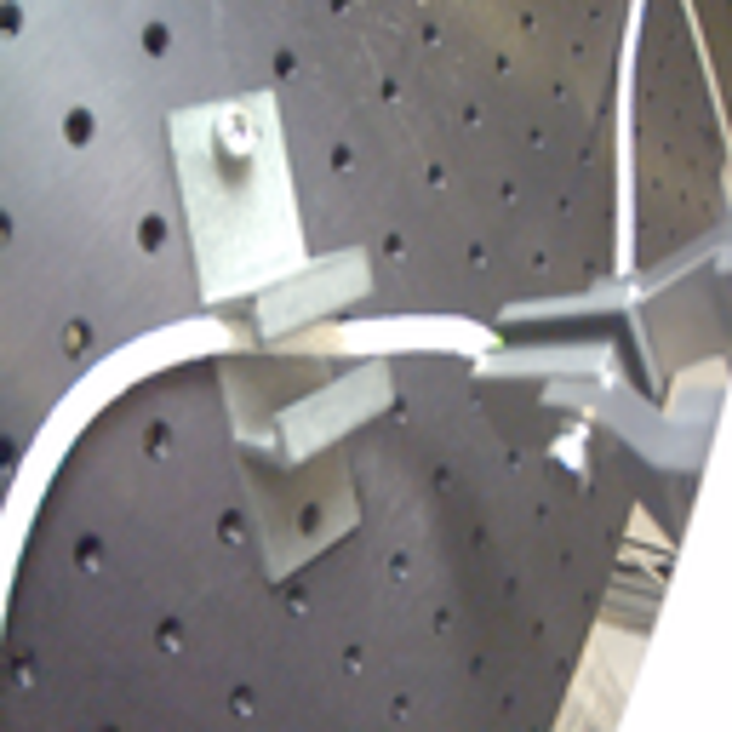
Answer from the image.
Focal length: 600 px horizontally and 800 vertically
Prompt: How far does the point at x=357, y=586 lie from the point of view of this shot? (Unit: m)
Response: It's about 0.168 m away.

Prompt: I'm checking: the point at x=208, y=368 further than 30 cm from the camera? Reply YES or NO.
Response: NO.

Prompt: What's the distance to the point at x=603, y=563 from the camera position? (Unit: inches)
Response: That's 9.9 in.

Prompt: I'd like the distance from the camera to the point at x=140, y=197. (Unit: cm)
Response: Its depth is about 12.8 cm.

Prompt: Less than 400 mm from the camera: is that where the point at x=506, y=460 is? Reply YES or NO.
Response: YES.

